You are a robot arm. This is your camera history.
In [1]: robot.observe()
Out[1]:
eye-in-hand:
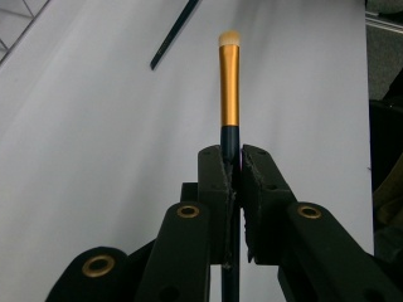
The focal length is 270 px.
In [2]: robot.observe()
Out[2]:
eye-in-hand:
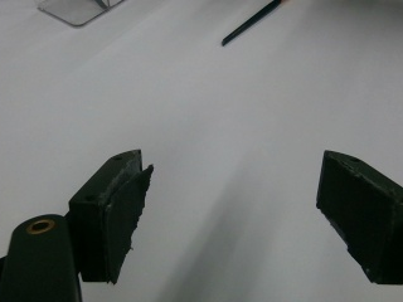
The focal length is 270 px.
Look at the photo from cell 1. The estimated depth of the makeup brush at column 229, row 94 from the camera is 9 cm.
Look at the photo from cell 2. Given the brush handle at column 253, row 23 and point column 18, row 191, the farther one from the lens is the brush handle at column 253, row 23.
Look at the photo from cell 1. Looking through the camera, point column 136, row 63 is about 24 cm away.
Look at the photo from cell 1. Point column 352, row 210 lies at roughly 20 cm from the camera.
